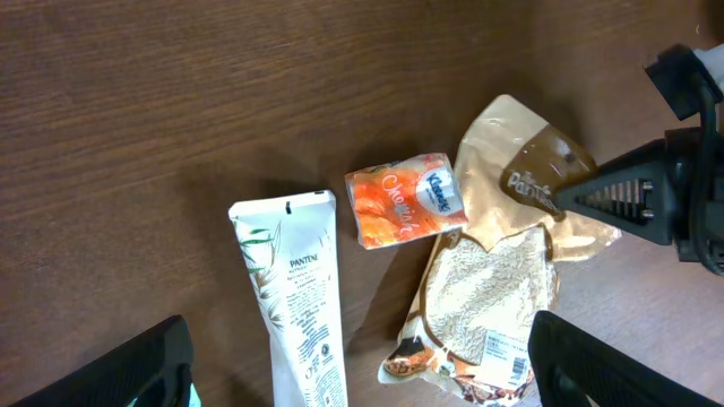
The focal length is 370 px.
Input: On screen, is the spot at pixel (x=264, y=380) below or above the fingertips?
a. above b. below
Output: b.
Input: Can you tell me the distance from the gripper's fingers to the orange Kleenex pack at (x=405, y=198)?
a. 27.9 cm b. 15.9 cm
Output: b.
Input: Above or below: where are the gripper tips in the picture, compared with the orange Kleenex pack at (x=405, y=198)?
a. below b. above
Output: a.
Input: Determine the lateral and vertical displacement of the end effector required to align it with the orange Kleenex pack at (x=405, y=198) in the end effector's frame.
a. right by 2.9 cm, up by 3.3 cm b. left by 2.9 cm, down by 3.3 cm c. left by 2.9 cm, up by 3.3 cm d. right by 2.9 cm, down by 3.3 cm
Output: d.
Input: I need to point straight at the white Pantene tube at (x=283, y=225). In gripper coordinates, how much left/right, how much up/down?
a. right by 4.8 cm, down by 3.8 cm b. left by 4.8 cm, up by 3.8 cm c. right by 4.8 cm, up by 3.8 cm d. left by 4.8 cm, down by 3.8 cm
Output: d.
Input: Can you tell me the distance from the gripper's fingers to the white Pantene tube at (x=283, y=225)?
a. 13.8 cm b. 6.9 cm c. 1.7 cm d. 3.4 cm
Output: a.
